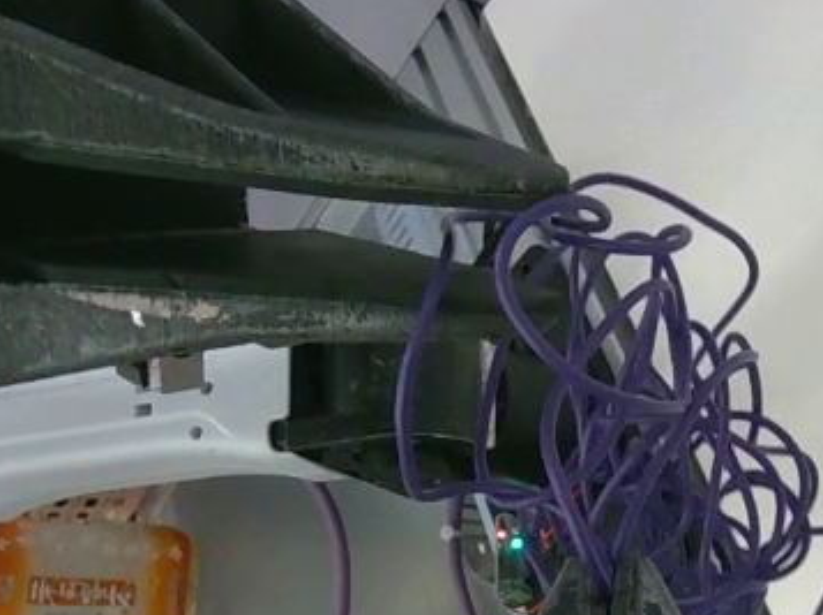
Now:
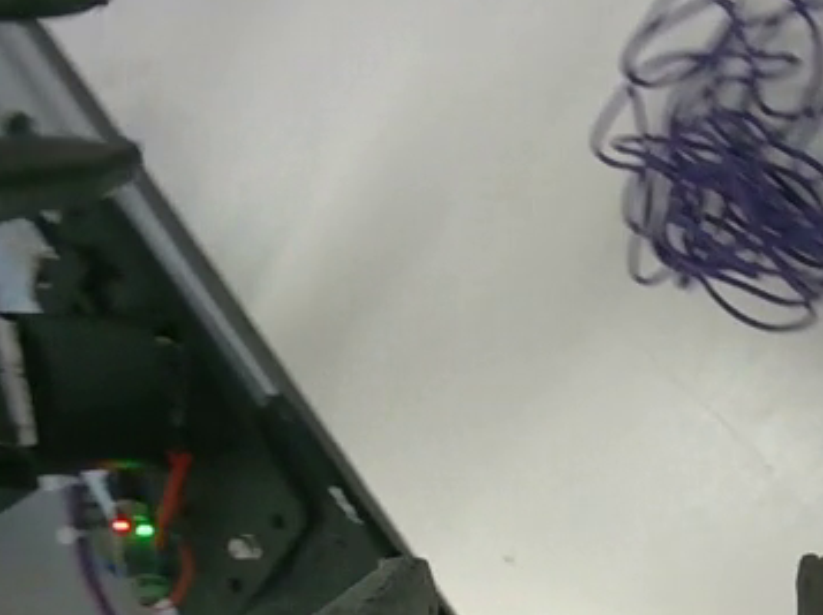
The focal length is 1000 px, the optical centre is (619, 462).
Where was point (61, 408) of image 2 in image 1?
[509, 425]
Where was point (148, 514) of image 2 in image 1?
[521, 530]
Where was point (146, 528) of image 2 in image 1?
[518, 541]
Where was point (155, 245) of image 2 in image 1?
[593, 308]
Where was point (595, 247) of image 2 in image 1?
out of view
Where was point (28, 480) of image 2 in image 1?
[476, 477]
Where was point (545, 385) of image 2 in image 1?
out of view
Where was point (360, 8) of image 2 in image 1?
out of view
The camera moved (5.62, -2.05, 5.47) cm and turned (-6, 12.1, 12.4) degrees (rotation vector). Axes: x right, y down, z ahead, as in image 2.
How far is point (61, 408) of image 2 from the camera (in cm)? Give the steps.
In image 1: (509, 425)
Lens distortion: small
With the camera's turn undone = (509, 425) rotated by (6, -12.1, -12.4) degrees = (269, 365)
Parallax in x = 269 − 61 = 208 px
Pixels from centre = 269 − 619 = -350 px
Depth = (focal length × move right − pixels from centre × move ahead) / parallax = (1000 × 5.62 − (-350) × 5.47) / 208 = (5620 − (-1914.5)) / 208 = 7534.5 / 208 = 36.2 cm
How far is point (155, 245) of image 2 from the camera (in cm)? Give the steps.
In image 1: (593, 308)
Lens distortion: small
With the camera's turn undone = (593, 308) rotated by (6, -12.1, -12.4) degrees = (329, 226)
Parallax in x = 329 − 155 = 174 px
Pixels from centre = 329 − 619 = -290 px
Depth = (focal length × move right − pixels from centre × move ahead) / parallax = (1000 × 5.62 − (-290) × 5.47) / 174 = (5620 − (-1586.3)) / 174 = 7206.3 / 174 = 41.4 cm
